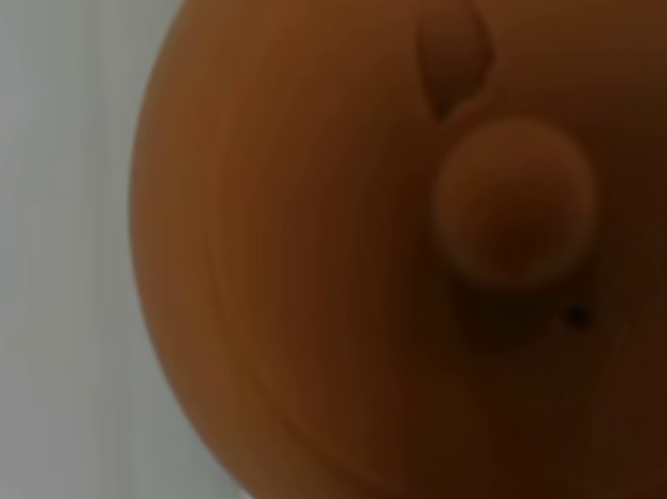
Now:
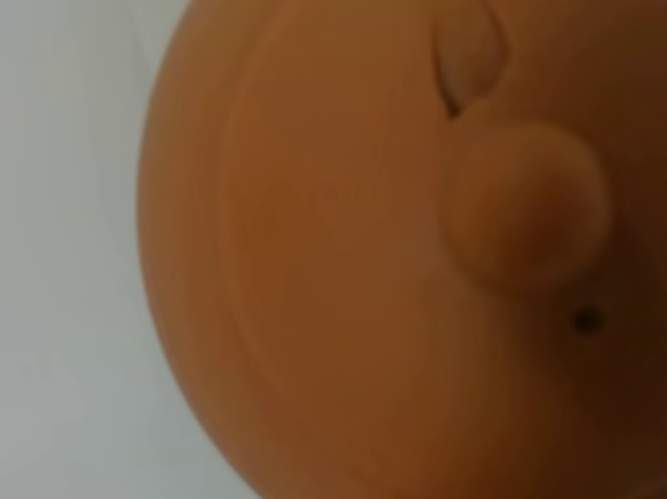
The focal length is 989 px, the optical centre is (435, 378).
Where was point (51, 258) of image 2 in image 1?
out of view
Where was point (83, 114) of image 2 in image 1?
out of view
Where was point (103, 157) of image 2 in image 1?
out of view
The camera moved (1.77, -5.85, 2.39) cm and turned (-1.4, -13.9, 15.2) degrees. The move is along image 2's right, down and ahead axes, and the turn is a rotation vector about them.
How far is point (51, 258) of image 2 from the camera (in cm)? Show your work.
Same point in image 1: out of view, so can't triangulate
Depth ≈ 28.5 cm
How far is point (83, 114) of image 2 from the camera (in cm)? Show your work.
Same point in image 1: out of view, so can't triangulate
Depth ≈ 28.0 cm
